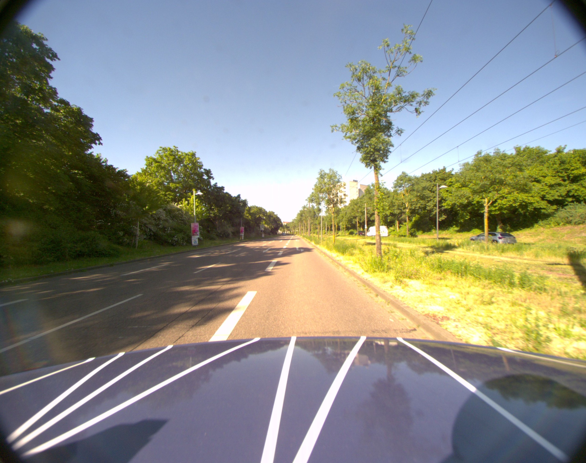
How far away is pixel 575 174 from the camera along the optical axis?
23.2 meters

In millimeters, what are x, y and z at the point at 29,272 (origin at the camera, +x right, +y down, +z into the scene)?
(-11925, 1737, 9289)

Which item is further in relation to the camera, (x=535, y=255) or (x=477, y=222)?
(x=477, y=222)

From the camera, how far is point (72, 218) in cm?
1438

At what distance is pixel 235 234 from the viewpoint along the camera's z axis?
165 ft

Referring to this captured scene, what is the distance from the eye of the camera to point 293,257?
13691 mm

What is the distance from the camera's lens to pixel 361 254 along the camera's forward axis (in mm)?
10198

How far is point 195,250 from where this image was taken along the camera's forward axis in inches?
815

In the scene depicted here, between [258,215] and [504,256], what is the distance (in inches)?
2121

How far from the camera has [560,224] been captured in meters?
23.4

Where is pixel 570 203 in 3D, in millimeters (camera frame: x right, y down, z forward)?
(36154, -3942, 26948)

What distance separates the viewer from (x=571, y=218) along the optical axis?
22.6 metres

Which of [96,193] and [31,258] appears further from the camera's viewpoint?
[96,193]

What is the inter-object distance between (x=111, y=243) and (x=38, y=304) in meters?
14.1

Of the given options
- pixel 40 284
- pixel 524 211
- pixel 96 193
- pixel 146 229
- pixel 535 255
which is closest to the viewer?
pixel 40 284

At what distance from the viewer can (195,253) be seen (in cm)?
1928

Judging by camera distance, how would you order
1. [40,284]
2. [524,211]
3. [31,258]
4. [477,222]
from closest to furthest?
1. [40,284]
2. [31,258]
3. [524,211]
4. [477,222]

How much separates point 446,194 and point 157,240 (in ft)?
131

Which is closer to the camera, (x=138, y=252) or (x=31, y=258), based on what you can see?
(x=31, y=258)

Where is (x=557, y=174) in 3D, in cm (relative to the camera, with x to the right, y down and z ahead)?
(3063, -687, 2397)

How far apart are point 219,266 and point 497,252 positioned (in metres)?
14.7

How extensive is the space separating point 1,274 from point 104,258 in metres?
4.42

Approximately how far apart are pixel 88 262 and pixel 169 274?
24.6ft
